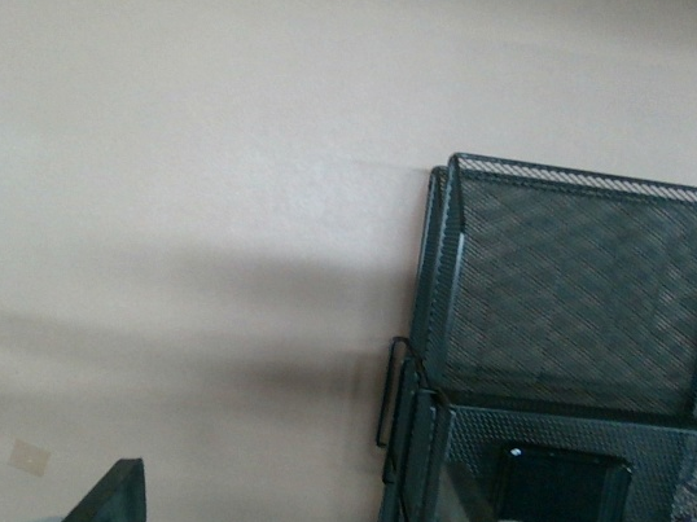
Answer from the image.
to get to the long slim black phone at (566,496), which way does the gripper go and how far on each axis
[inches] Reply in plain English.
The gripper-frame move from the fingertips to the long slim black phone at (566,496) is 5.5 in to the right, 2.5 in down and 3.9 in forward.

